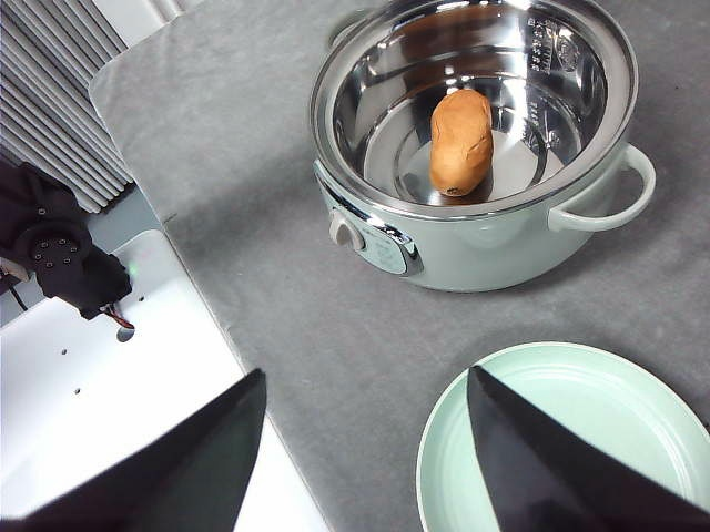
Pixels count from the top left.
Lengthwise, the potato comes in at around 9 cm.
Side to side, the width of the potato is about 5 cm.
The vector from the green plate at (x=607, y=399) to the potato at (x=462, y=137) has a length of 23 cm.
